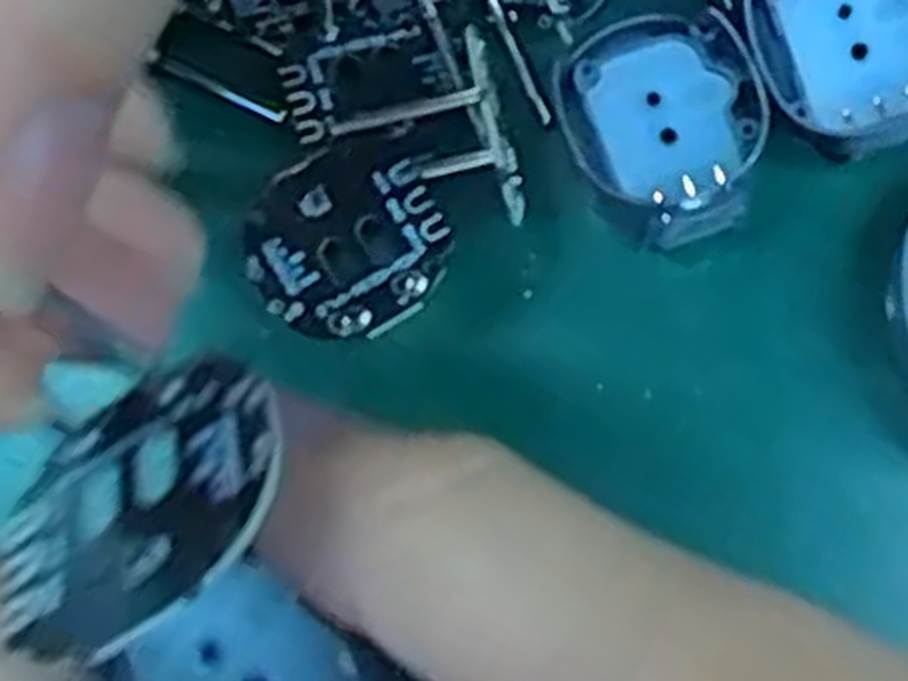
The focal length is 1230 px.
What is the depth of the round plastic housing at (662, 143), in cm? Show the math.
Opposite edges: (666, 13), (666, 251)
True span ≈ 3.0 cm
Apparent span = 251 − 13 = 238 px
Depth = focal length × true span / apparent span = 1230 × 3.0 / 238 = 15.5 cm
